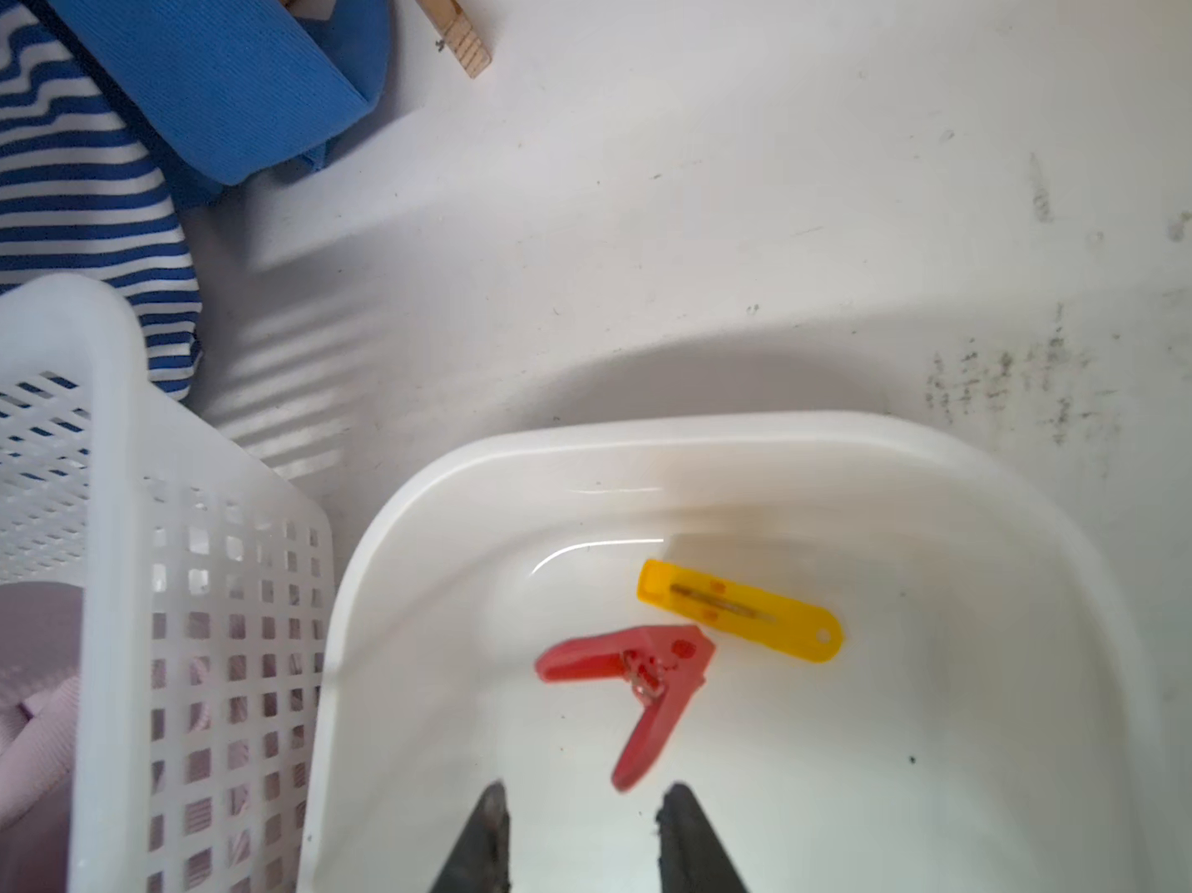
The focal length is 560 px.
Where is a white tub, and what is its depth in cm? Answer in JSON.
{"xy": [383, 554], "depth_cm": 14.1}
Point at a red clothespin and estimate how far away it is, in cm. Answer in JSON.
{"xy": [642, 666], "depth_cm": 17.0}
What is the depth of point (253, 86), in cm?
20.3
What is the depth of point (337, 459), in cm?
23.3
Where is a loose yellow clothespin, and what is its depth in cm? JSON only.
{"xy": [737, 609], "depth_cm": 16.1}
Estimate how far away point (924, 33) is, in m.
0.183
